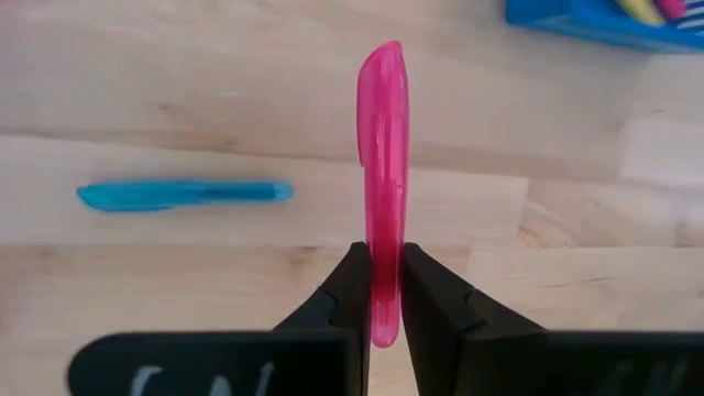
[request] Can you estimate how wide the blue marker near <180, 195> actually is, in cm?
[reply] 1.3 centimeters
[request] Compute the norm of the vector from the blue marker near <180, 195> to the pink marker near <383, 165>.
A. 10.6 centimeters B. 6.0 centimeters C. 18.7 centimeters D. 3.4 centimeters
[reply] A
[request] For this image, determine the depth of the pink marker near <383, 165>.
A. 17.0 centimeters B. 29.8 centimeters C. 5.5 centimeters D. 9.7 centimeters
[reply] D
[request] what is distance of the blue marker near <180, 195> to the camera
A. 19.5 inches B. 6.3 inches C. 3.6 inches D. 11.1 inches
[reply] B
